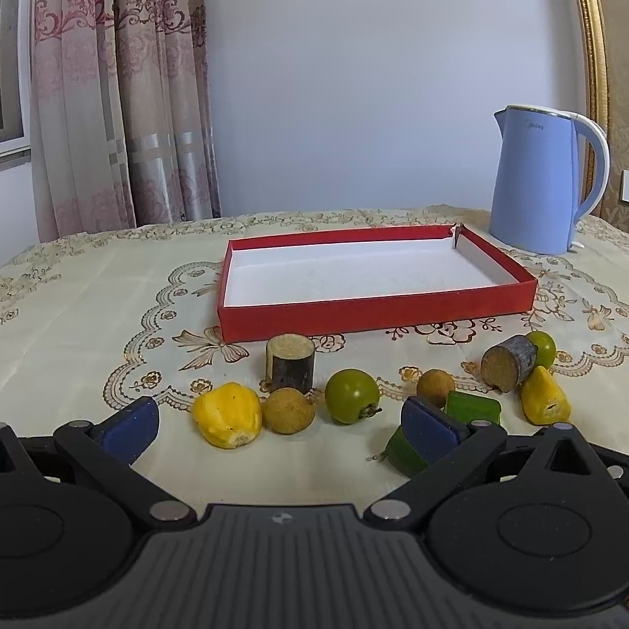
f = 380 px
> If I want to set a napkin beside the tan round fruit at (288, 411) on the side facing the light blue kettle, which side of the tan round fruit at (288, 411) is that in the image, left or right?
Right
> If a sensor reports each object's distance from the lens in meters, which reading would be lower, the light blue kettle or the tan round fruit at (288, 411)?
The tan round fruit
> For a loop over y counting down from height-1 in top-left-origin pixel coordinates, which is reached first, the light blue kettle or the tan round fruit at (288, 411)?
The tan round fruit
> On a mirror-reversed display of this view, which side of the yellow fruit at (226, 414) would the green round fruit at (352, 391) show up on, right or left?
Left
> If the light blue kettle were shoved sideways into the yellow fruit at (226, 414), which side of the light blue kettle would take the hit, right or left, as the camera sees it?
Left
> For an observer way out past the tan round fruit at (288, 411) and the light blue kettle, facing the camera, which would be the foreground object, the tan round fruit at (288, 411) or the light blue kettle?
The light blue kettle
